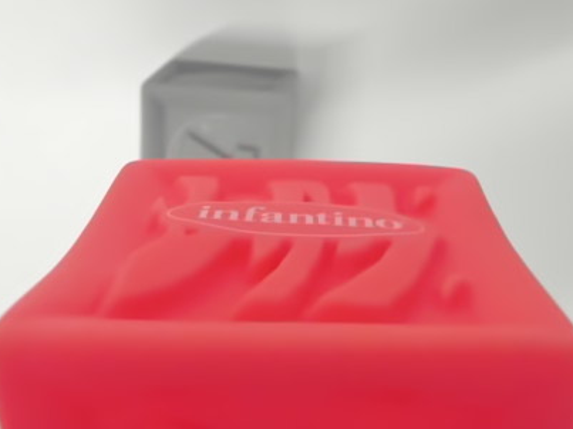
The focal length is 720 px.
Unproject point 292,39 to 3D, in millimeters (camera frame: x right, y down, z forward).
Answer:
(2, -72, 292)

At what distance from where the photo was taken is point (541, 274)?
325 mm

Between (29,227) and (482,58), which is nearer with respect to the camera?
(482,58)

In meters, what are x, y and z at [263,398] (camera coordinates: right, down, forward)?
(-0.002, 0.018, 0.071)

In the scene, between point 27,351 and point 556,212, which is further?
point 556,212

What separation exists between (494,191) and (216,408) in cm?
26.0

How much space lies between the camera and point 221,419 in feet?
0.239

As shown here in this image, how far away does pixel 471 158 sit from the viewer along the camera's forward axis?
0.307m

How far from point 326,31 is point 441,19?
1.85 inches

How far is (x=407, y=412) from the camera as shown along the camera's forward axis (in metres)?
0.072

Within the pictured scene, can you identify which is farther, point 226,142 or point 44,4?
point 44,4

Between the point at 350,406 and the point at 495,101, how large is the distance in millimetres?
249

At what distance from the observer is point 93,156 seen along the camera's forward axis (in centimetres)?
31.3

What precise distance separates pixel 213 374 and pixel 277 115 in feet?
0.615

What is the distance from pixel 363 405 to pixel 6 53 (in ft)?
0.892

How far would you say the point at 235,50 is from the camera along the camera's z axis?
0.966ft

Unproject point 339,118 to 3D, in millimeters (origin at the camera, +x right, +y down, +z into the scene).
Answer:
(22, -41, 303)

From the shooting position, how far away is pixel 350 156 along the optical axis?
1.012 ft

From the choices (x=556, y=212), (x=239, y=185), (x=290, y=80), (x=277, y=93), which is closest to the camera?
(x=239, y=185)

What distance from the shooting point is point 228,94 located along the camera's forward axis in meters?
0.249

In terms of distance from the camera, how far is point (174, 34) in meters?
0.293

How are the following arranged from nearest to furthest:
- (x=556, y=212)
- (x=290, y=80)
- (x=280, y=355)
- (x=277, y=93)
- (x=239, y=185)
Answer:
1. (x=280, y=355)
2. (x=239, y=185)
3. (x=277, y=93)
4. (x=290, y=80)
5. (x=556, y=212)
